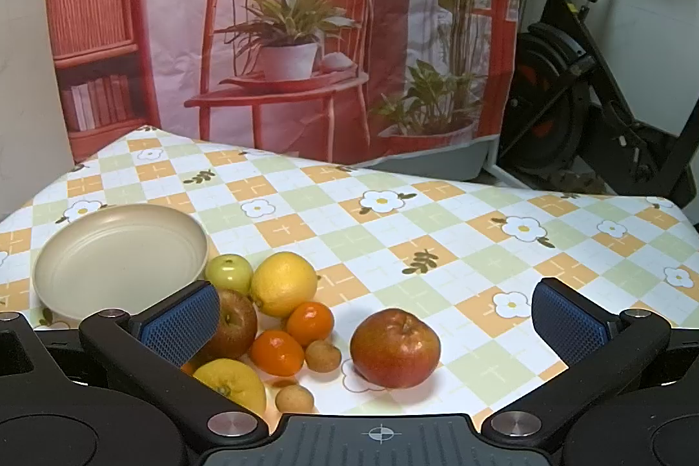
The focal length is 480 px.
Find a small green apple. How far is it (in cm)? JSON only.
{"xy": [227, 270], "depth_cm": 41.8}
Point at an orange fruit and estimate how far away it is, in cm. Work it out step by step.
Position in the image: (309, 323)
Edges: (295, 308), (326, 337)
Apparent size = sqrt((326 - 295)^2 + (337 - 308)^2) = 42 px
Real size: about 3.6 cm
Depth = focal length * real size / apparent size = 480 * 3.6 / 42 = 41.1 cm
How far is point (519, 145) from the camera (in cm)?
158.4
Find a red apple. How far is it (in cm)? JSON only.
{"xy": [395, 349], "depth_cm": 33.4}
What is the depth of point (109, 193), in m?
0.591
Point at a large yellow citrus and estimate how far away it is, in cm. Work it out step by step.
Position in the image: (284, 279)
Edges: (265, 259), (297, 305)
Apparent size = sqrt((297 - 265)^2 + (305 - 259)^2) = 56 px
Real size: about 4.9 cm
Depth = focal length * real size / apparent size = 480 * 4.9 / 56 = 42.0 cm
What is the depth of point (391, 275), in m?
0.483
